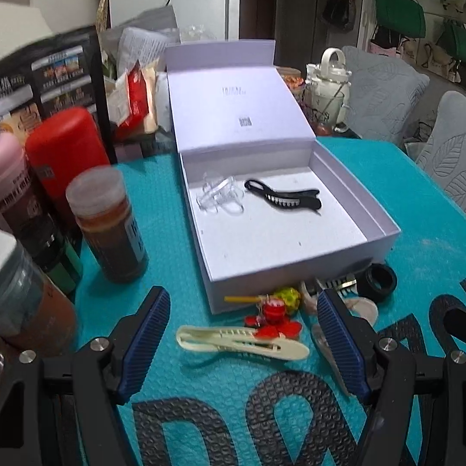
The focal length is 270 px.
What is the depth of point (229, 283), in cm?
22.5
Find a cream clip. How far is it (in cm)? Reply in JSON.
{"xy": [242, 341], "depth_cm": 21.5}
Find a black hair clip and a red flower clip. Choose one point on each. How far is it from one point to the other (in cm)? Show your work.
Black hair clip: at (286, 196), depth ≈ 35.5 cm
Red flower clip: at (275, 318), depth ≈ 22.4 cm
Offset across the image ≈ 12.3 cm
Depth offset = 35.5 − 22.4 = 13.1 cm
Distance = √(offset across the image² + depth offset²) = √(12.3² + 13.1²) = 18.0 cm
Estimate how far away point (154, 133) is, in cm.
41.0
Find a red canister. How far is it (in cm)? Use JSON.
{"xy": [65, 162], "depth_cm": 25.4}
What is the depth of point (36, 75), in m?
0.248
